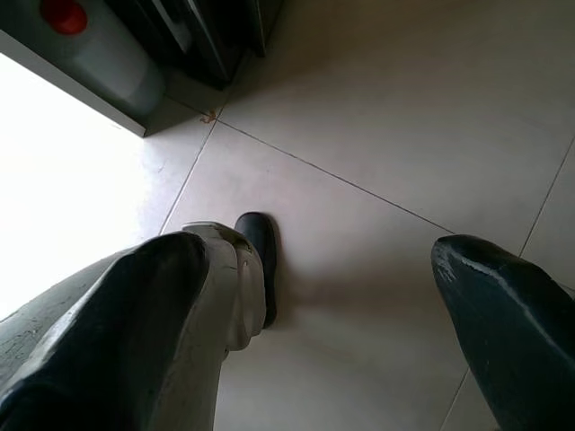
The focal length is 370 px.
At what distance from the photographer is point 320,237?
0.63 meters

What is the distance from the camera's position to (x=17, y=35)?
0.36 metres

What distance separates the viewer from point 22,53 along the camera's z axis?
356 millimetres

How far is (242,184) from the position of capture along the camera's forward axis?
0.64m

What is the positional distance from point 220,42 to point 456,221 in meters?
0.48

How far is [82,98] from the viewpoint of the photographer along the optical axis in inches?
18.45

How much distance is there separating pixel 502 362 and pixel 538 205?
0.68m

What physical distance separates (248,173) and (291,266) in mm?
180

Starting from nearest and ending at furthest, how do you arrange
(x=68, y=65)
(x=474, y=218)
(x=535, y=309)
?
(x=535, y=309), (x=68, y=65), (x=474, y=218)

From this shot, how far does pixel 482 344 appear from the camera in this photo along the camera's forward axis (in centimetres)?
7.7

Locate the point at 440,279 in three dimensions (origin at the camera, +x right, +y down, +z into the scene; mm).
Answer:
(42, 18, 96)

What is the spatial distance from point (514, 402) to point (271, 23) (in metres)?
0.70

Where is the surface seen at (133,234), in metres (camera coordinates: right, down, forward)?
(-0.276, 0.043, 0.653)

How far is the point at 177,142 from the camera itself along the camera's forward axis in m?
0.65

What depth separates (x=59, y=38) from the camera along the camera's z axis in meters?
0.41

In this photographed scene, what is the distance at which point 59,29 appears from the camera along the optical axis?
0.40m

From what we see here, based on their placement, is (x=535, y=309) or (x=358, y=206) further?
(x=358, y=206)

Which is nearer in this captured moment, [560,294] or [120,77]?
[560,294]

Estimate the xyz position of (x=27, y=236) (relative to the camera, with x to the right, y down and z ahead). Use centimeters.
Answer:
(-47.5, 4.7, 66.1)

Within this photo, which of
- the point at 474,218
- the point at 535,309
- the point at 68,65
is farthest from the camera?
the point at 474,218

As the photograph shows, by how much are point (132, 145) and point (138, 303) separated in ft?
2.14

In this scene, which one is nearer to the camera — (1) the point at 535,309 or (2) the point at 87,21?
(1) the point at 535,309

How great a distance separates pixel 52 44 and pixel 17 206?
39.1 centimetres
